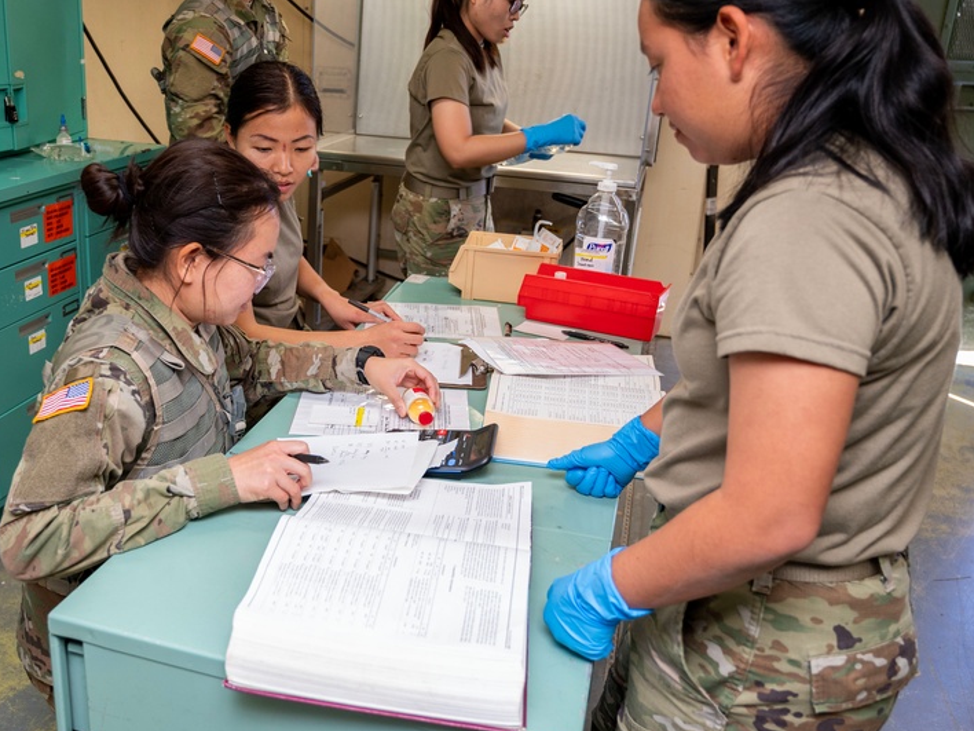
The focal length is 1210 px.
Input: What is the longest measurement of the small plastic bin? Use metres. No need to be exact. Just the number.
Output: 0.3
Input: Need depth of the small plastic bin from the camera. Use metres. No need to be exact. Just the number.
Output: 2.4
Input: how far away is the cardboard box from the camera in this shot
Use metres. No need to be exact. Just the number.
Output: 2.7
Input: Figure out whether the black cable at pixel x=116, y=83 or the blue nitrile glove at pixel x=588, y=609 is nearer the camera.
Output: blue nitrile glove
